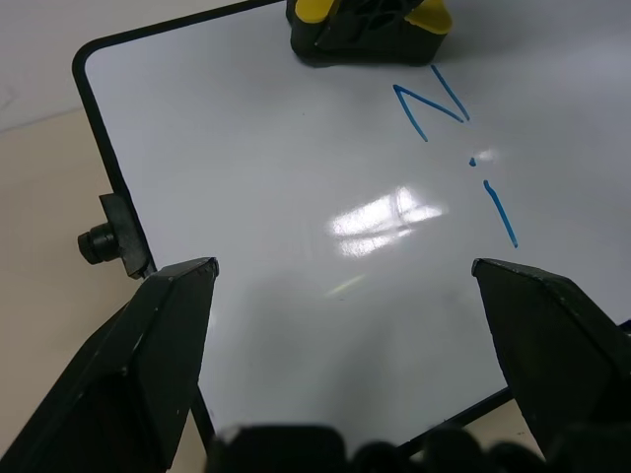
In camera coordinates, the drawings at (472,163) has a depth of 17 cm.
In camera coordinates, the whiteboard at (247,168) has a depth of 16 cm.
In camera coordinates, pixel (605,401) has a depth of 6 cm.
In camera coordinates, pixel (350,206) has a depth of 16 cm.
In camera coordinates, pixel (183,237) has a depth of 15 cm.
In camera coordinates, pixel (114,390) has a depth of 6 cm.
